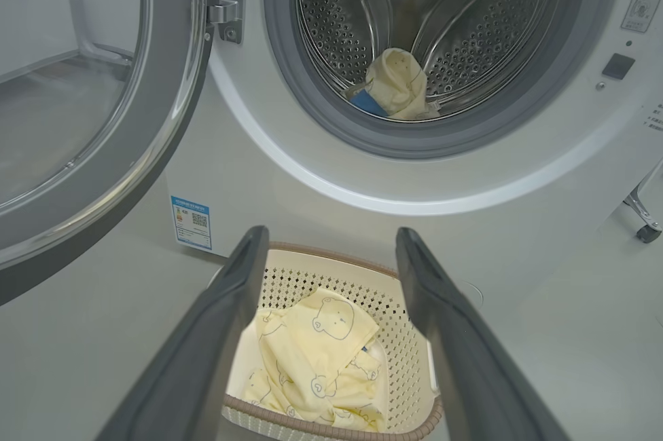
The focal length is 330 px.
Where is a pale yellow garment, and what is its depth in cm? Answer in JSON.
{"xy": [314, 384], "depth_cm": 42.4}
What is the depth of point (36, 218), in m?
0.188
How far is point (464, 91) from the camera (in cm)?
44.1
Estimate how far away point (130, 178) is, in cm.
20.9
